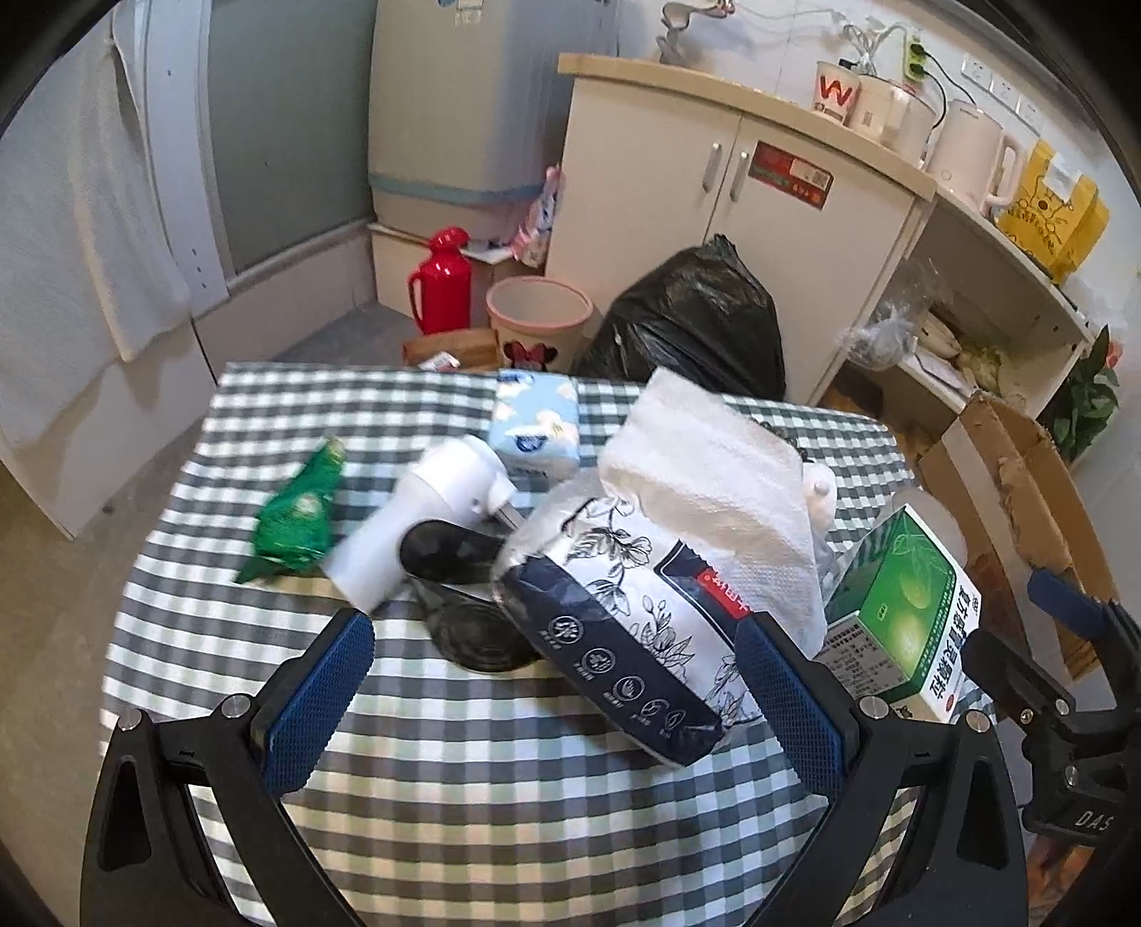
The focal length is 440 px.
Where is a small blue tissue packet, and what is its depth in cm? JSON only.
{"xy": [533, 433], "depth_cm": 24.9}
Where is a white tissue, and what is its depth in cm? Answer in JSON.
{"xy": [707, 474], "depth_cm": 13.9}
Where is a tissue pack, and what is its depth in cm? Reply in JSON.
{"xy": [901, 612], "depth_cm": 13.7}
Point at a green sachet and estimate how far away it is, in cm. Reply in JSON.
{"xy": [294, 523], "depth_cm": 18.1}
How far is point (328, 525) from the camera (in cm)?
18.4
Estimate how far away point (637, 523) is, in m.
0.142
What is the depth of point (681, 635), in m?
0.136
